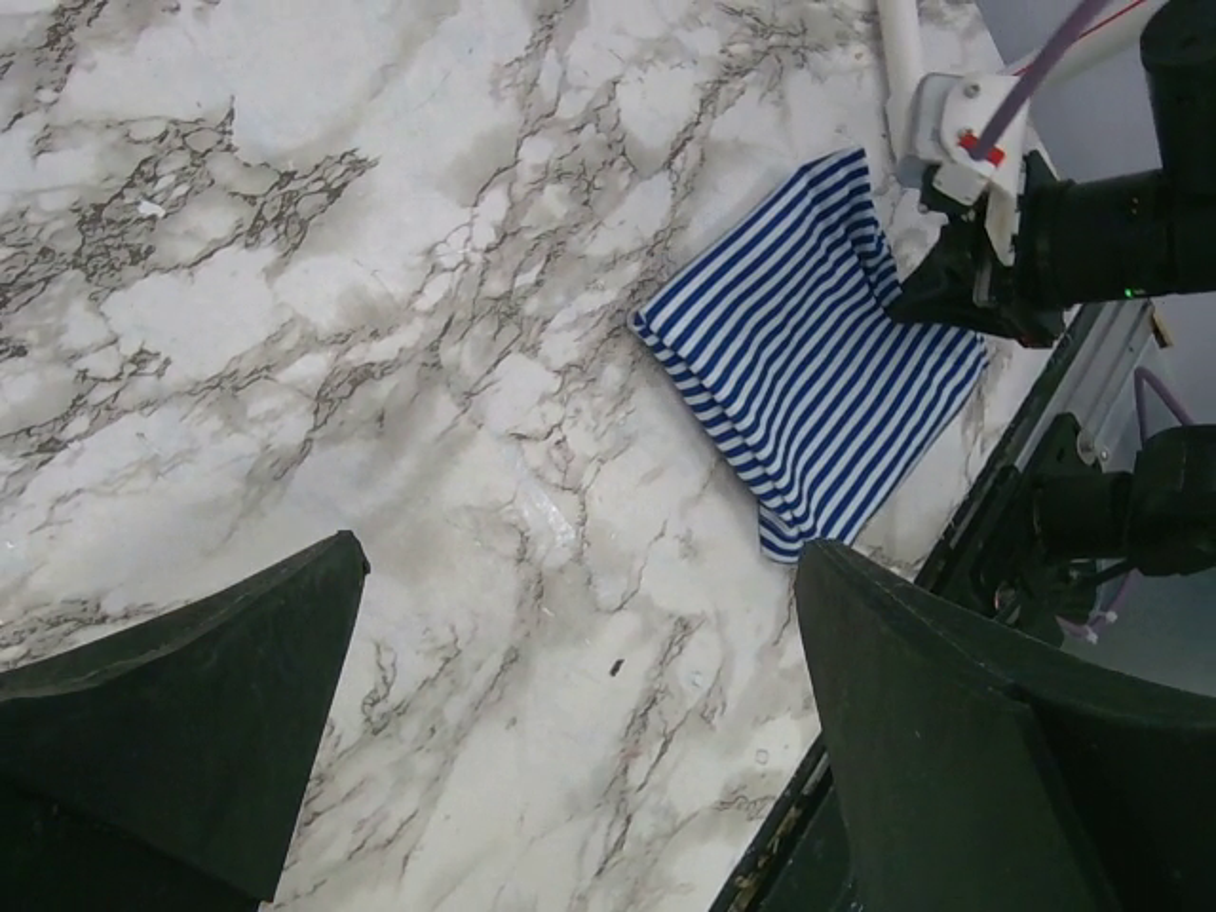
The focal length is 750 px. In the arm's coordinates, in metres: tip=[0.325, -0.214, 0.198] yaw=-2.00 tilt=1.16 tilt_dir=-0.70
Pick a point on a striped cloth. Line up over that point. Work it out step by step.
Striped cloth: at (821, 398)
Where the gripper would land: (362, 587)
Error right in the picture ≈ 0.257 m
Error up in the picture ≈ 0.116 m
Picture right, in the arm's axes = (cos(yaw), sin(yaw)) = (cos(-2.00), sin(-2.00)) = (-0.416, -0.909)
Picture up, in the arm's axes = (-sin(yaw), cos(yaw)) = (0.909, -0.416)
Move = error right × picture right + error up × picture up = 0.257 × (-0.416, -0.909) + 0.116 × (0.909, -0.416) = (-0.001, -0.282) m
Goal = tip + move = (0.325, -0.214) + (-0.001, -0.282) = (0.324, -0.496) m
Distance to move = √((-0.001)² + (-0.282)²) = 0.282 m
Lined up before moving (within 0.02 m)? 0.282 ≥ 0.02, so no
